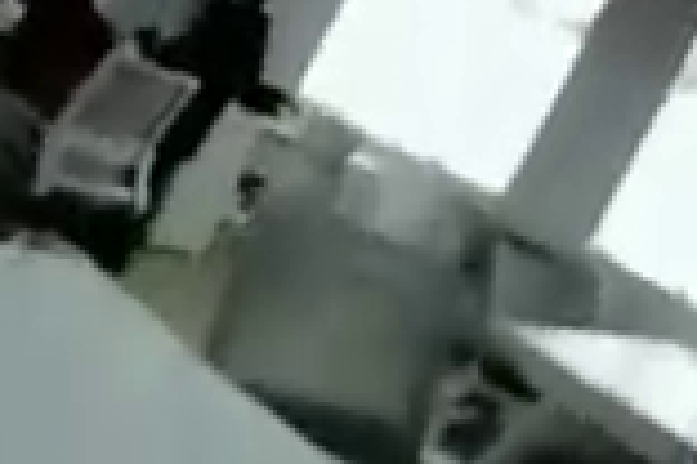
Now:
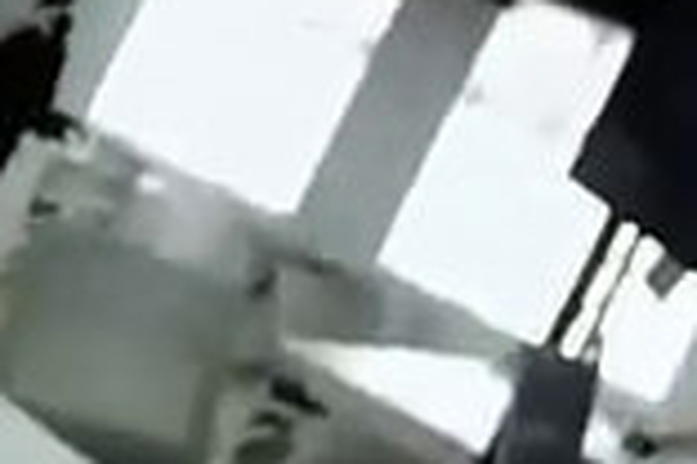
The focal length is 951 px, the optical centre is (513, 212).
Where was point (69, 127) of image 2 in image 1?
[280, 101]
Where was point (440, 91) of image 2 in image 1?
[655, 76]
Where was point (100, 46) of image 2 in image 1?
[311, 23]
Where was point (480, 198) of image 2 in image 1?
out of view
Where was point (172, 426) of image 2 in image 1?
[388, 404]
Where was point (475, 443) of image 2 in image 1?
[694, 438]
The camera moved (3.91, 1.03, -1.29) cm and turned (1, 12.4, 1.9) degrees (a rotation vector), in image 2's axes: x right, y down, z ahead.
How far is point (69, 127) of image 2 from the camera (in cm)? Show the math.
Match in image 1: (280, 101)
Lens distortion: too large to triangulate
Depth by eye ~ 441.2 cm
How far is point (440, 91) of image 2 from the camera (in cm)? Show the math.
Match in image 1: (655, 76)
Lens distortion: small
Corrected for the turn = (655, 76) rotated by (-1, -12.4, -1.9) degrees = (444, 93)
Shift in x = 444 - 440 = 4 px, too small to triangulate
Depth by eye ~ 509.5 cm
